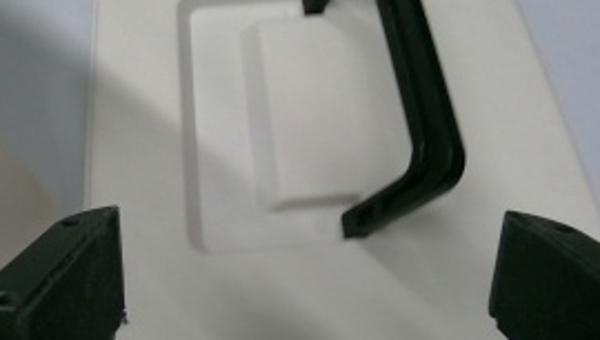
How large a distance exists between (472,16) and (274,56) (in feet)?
0.285

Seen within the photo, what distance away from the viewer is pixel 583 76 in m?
0.237

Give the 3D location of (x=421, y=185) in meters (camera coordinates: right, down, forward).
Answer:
(0.034, 0.005, 0.140)

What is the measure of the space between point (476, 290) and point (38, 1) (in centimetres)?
22.6

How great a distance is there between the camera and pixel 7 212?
18.1cm

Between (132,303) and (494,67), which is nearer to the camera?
(132,303)

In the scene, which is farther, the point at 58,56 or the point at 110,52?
the point at 58,56

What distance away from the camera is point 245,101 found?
7.42 inches

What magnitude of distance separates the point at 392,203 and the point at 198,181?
68 millimetres

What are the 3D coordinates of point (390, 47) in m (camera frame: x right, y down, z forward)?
(0.027, -0.037, 0.154)

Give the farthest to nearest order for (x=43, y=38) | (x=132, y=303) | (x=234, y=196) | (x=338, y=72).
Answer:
(x=43, y=38) → (x=338, y=72) → (x=234, y=196) → (x=132, y=303)

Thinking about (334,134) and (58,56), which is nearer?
(334,134)

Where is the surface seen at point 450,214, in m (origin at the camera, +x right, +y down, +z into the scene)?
(0.051, 0.016, 0.171)

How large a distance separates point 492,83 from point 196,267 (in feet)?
0.443

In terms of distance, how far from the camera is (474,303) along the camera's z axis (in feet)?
0.520

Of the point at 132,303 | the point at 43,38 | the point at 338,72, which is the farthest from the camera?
the point at 43,38

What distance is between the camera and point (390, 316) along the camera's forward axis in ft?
0.504

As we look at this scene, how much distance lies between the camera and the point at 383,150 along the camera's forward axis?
0.179 meters

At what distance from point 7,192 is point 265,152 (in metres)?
0.106

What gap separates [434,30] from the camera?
8.20 inches

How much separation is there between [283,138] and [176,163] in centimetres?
4.0

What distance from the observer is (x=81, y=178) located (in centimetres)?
18.8

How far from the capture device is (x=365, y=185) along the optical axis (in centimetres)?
17.3
